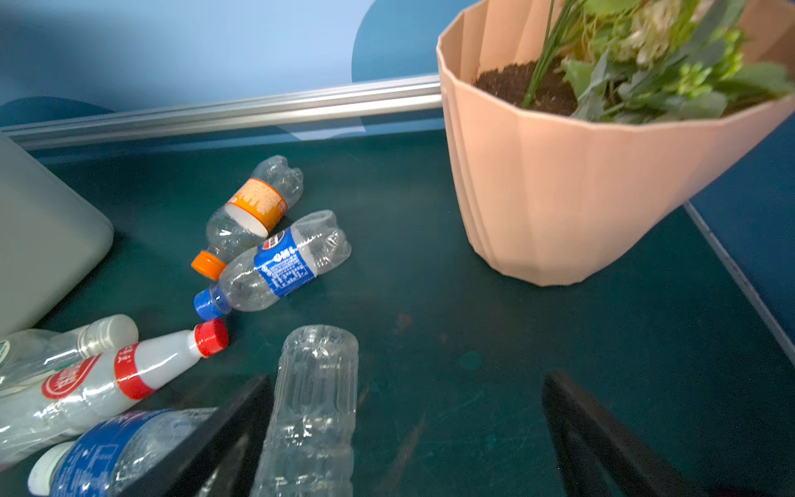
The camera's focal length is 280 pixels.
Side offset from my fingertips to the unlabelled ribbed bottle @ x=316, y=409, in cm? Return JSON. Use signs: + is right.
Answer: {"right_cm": -5.4}
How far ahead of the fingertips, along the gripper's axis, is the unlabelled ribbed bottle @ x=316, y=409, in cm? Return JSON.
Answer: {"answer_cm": 5.5}
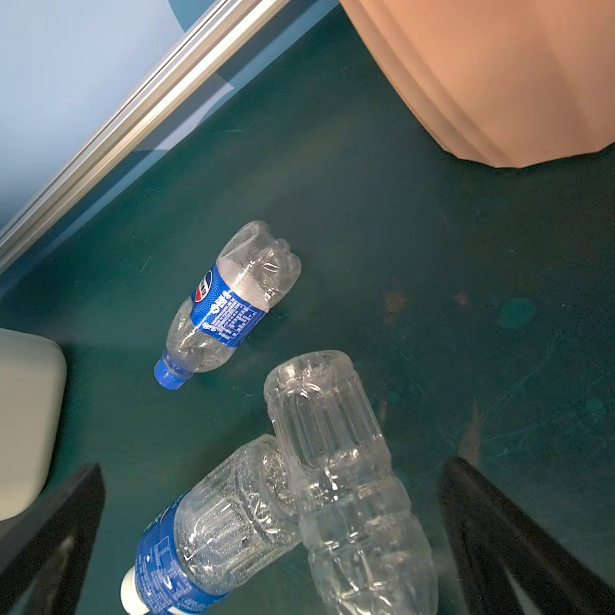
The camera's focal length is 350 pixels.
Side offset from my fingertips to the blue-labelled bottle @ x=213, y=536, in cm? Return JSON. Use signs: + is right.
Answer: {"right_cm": -2.7}
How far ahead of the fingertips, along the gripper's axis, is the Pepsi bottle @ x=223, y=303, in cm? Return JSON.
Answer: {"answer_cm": 16.6}
